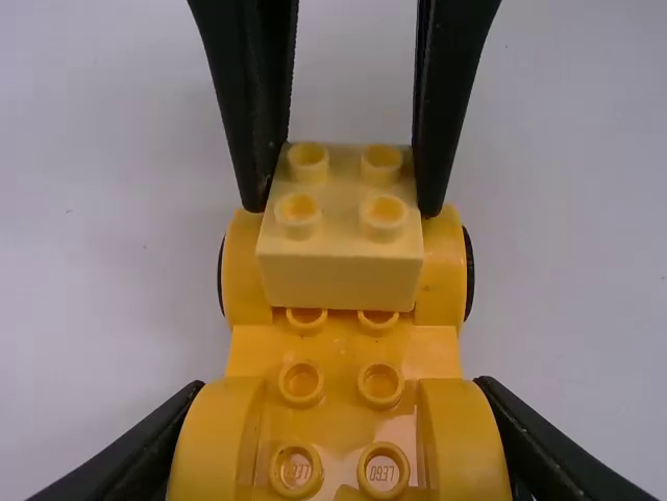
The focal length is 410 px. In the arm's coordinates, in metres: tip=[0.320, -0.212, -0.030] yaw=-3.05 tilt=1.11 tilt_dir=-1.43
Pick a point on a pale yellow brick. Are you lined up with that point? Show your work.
Pale yellow brick: at (340, 262)
Where the gripper would land if lowered straight down: (344, 402)
Gap right in the picture ≈ 0.002 m
Gap up in the picture ≈ 0.016 m
Picture right, in the arm's axes = (cos(yaw), sin(yaw)) = (cos(-3.05), sin(-3.05)) = (-0.996, -0.091)
Picture up, in the arm's axes = (-sin(yaw), cos(yaw)) = (0.091, -0.996)
Move = gap right * picture right + gap up * picture up = 0.002 * (-0.996, -0.091) + 0.016 * (0.091, -0.996) = (-0.001, -0.016) m
New position = tip + move = (0.320, -0.212) + (-0.001, -0.016) = (0.319, -0.228) m
Length of the move = sqrt((-0.001)^2 + (-0.016)^2) = 0.016 m
Lined up (within 0.02 m)? 0.016 < 0.02, so yes
